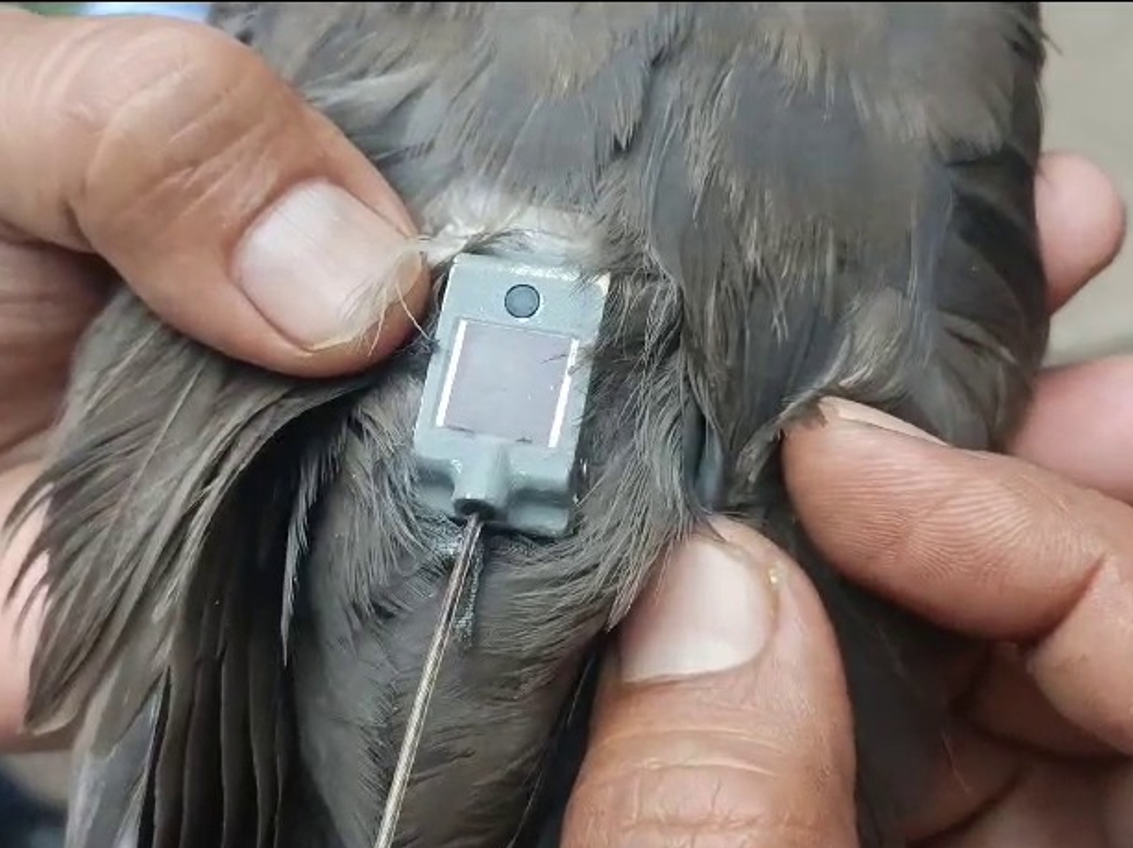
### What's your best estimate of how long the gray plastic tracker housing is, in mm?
23 mm

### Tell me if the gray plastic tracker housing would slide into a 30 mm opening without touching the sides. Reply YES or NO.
YES

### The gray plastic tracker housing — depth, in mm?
208 mm

